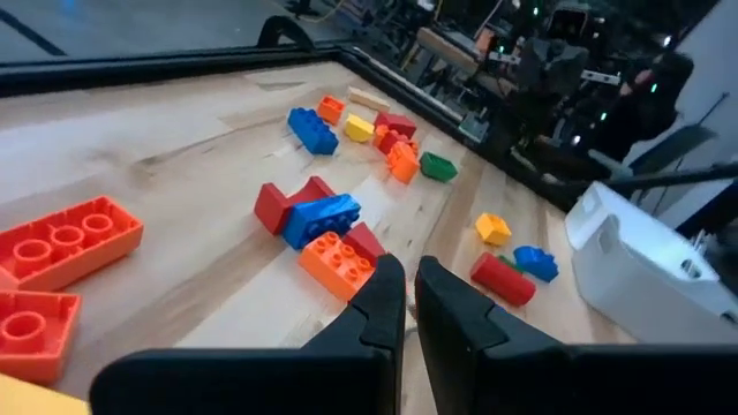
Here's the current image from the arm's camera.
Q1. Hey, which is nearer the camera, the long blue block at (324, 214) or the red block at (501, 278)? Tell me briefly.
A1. Looks like the long blue block.

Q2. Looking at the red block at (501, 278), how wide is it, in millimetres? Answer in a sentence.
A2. My estimate is 30 mm.

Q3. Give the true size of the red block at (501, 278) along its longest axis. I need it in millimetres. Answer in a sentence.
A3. I'd say 65 mm.

